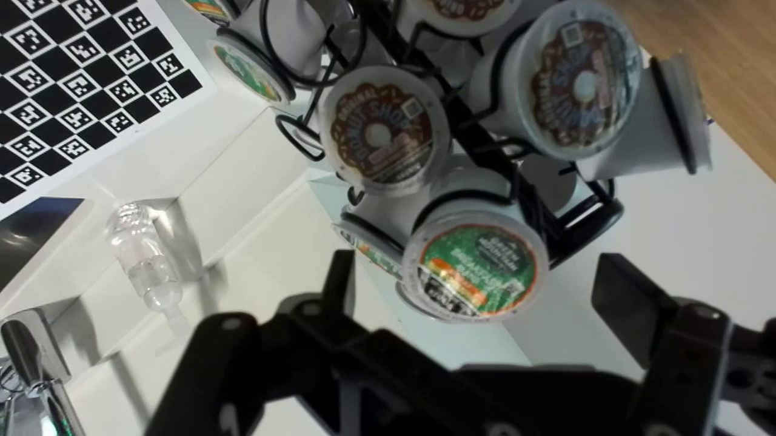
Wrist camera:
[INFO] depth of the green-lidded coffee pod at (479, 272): 152 mm.
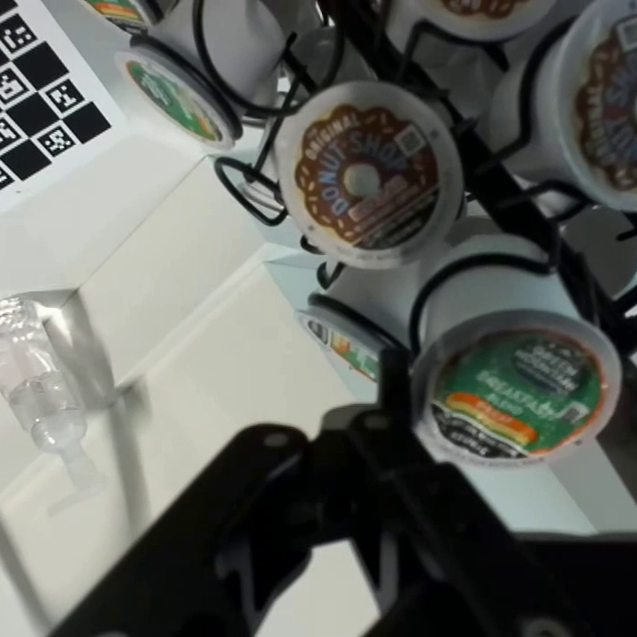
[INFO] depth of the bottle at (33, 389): 554 mm.
